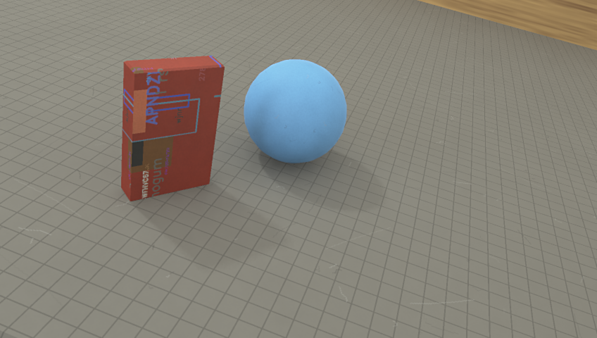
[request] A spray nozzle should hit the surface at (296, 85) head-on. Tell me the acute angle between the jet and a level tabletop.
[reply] 54 degrees
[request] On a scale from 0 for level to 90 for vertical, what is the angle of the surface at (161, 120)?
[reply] 90 degrees
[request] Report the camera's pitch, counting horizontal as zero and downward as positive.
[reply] 32 degrees
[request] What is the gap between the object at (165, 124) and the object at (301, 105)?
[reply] 28mm
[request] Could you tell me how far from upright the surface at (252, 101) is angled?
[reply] 15 degrees
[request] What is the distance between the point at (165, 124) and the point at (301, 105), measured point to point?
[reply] 69mm
